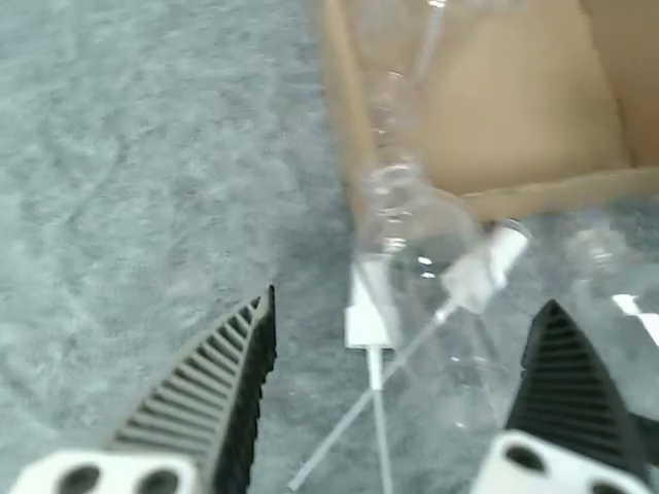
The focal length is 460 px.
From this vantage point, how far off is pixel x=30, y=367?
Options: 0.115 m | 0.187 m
0.187 m
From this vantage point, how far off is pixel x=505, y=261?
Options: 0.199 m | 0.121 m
0.199 m
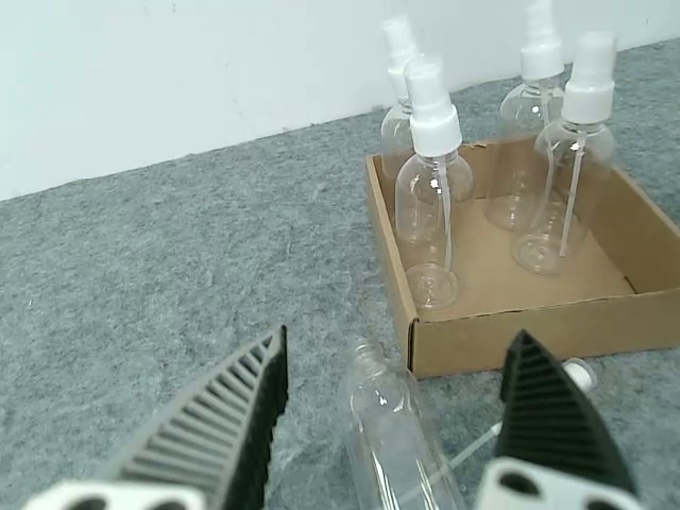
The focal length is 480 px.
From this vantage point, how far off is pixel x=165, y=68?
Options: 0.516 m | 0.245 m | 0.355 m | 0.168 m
0.516 m
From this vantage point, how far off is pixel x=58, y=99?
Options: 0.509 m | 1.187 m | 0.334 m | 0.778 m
0.509 m
